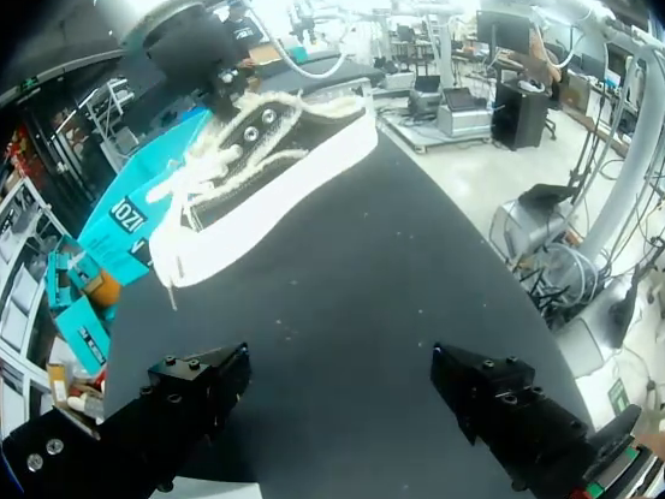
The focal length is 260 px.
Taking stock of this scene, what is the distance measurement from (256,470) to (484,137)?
231.0 cm

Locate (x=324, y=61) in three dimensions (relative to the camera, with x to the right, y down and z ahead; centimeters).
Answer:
(-8.2, -159.1, 172.3)

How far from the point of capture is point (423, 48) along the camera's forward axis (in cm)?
260.0

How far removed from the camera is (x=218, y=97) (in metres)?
0.166

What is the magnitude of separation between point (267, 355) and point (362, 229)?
214 mm

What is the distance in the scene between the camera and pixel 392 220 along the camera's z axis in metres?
0.361

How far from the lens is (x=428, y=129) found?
1.806 m

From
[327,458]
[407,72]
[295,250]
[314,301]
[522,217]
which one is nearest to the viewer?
[327,458]

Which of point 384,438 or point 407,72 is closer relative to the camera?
point 384,438

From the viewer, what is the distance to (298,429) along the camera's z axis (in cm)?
20.8

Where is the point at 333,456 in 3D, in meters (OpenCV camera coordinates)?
(0.000, 0.198, 0.184)

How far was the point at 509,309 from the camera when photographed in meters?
0.236

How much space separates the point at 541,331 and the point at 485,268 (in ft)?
0.362

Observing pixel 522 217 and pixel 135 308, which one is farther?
pixel 522 217

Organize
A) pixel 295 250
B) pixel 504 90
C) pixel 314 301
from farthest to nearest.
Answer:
1. pixel 504 90
2. pixel 295 250
3. pixel 314 301

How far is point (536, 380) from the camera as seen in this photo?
17.5 centimetres

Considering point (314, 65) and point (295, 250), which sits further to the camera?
point (314, 65)

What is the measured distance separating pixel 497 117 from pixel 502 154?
34.8 centimetres

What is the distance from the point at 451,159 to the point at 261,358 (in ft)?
6.044

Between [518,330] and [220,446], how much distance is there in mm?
363

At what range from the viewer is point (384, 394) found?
0.710 ft

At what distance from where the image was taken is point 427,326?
0.827 ft

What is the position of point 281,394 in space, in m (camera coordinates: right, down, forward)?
(-0.055, 0.155, 0.236)
